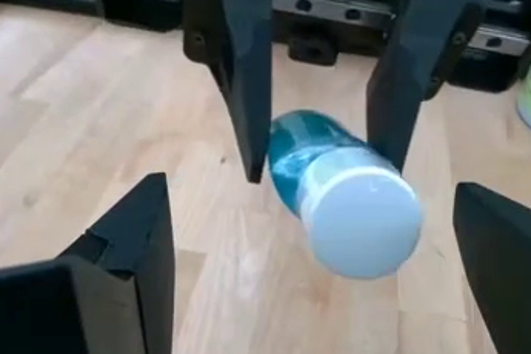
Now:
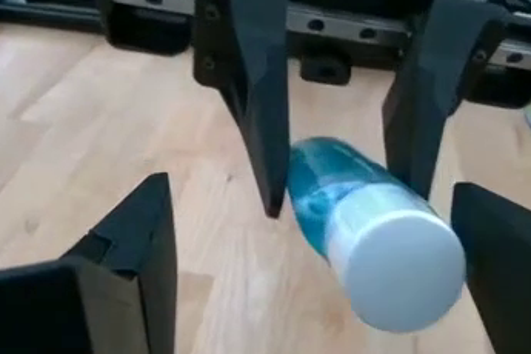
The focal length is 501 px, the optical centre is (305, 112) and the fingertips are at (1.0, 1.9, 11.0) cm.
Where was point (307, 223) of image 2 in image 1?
[281, 183]
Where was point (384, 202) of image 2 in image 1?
[351, 160]
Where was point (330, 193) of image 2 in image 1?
[303, 155]
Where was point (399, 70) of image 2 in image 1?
[383, 52]
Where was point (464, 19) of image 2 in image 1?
[443, 1]
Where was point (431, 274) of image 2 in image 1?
[389, 229]
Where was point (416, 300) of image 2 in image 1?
[374, 253]
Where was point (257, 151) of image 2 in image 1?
[239, 122]
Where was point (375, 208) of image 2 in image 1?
[343, 164]
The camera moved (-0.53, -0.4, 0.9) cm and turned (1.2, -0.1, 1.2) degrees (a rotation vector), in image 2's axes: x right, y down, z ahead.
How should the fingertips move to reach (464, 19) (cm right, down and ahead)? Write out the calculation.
In image 1: (443, 1)
Lens distortion: small
Corrected for the turn = (443, 1) rotated by (-1.2, 0.1, -1.2) degrees = (441, 9)
Disparity in x = 441 − 464 = -23 px
Pixels from centre = 441 − 305 = 136 px
Depth = (focal length × move right − pixels from centre × move ahead) / disparity = (501 × (-0.53) − 136 × 0.9) / (-23) = (-265.53 − 122.4) / (-23) = -387.93 / (-23) = 16.9 cm
Right of the camera = (x − centre x) × depth / focal length = (464 − 305) × 16.9 / 501 = 5.4 cm
Down from the camera = (y − centre y) × depth / focal length = (19 − 112) × 16.9 / 501 = -3.1 cm
From the fingertips = (right, down, depth) − fingertips = (5.4, -3.1, 16.9) − (1.0, 1.9, 11.0) = (4.4, -5.0, 5.9) cm
Would the fingertips close on that exact spot? no
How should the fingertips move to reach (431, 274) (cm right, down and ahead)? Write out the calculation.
In image 1: (389, 229)
Lens distortion: small
Corrected for the turn = (389, 229) rotated by (-1.2, 0.1, -1.2) degrees = (393, 238)
Disparity in x = 393 − 431 = -38 px
Pixels from centre = 393 − 305 = 88 px
Depth = (focal length × move right − pixels from centre × move ahead) / disparity = (501 × (-0.53) − 88 × 0.9) / (-38) = (-265.53 − 79.2) / (-38) = -344.73 / (-38) = 9.1 cm
Right of the camera = (x − centre x) × depth / focal length = (431 − 305) × 9.1 / 501 = 2.3 cm
Down from the camera = (y − centre y) × depth / focal length = (274 − 112) × 9.1 / 501 = 2.9 cm
From the fingertips = (right, down, depth) − fingertips = (2.3, 2.9, 9.1) − (1.0, 1.9, 11.0) = (1.3, 1.0, -1.9) cm
Would the fingertips close on that exact spot? yes
